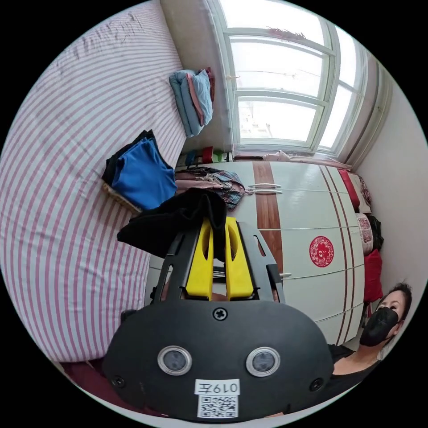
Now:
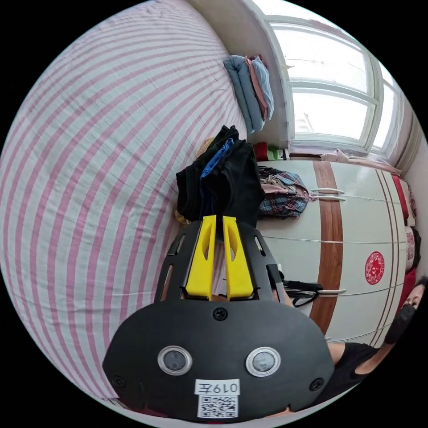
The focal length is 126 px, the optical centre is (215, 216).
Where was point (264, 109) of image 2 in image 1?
[200, 116]
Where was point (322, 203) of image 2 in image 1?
[258, 196]
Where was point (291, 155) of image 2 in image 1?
[235, 158]
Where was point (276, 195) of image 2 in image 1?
[211, 190]
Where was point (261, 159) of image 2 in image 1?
[206, 162]
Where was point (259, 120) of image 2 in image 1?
[196, 126]
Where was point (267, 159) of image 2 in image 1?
[212, 161]
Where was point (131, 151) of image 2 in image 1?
[83, 147]
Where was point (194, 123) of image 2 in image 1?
[126, 129]
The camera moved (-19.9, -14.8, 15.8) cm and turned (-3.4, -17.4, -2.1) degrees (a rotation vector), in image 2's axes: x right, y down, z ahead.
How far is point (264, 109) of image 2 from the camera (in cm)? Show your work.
Match in image 1: (200, 116)
Lens distortion: too large to triangulate
Depth ≈ 71.0 cm
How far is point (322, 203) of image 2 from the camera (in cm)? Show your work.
Match in image 1: (258, 196)
Lens distortion: too large to triangulate
Depth ≈ 102.6 cm
